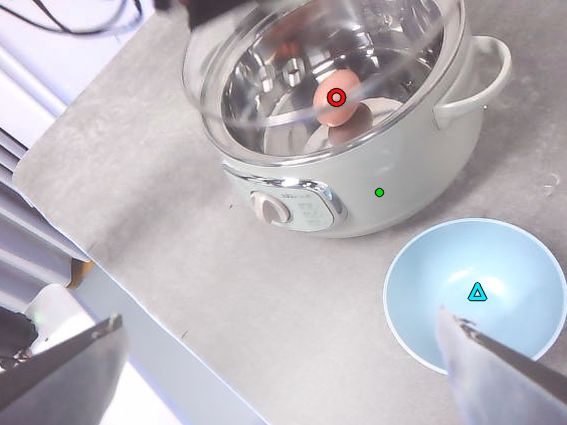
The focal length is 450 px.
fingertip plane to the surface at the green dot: 24.0 cm
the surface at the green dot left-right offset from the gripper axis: 7.6 cm right
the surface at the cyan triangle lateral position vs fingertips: 15.2 cm right
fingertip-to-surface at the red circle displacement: 4.7 cm right, then 4.3 cm up, then 32.2 cm forward
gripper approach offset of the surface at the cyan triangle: 20.8 cm
